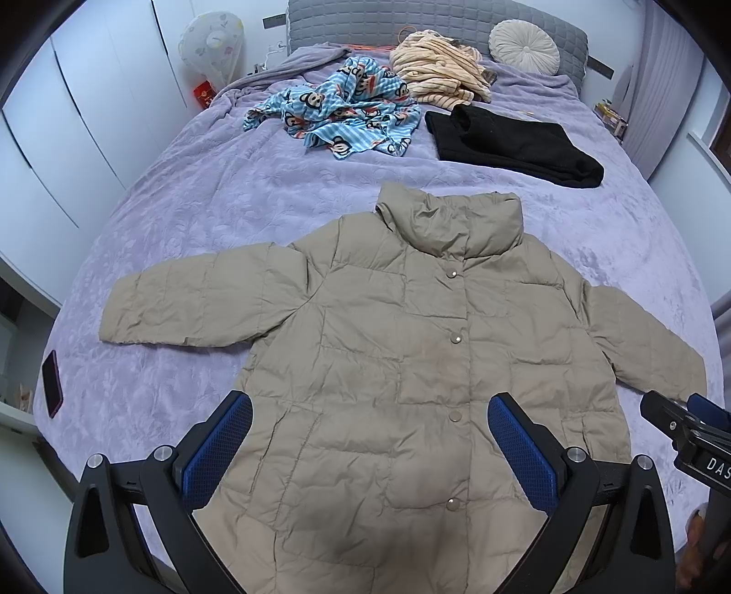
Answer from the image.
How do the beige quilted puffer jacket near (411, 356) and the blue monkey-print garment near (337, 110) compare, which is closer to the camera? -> the beige quilted puffer jacket
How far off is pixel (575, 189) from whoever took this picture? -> about 522mm
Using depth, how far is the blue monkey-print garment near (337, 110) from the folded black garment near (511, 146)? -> about 443mm
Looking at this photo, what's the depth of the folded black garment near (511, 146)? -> about 535mm
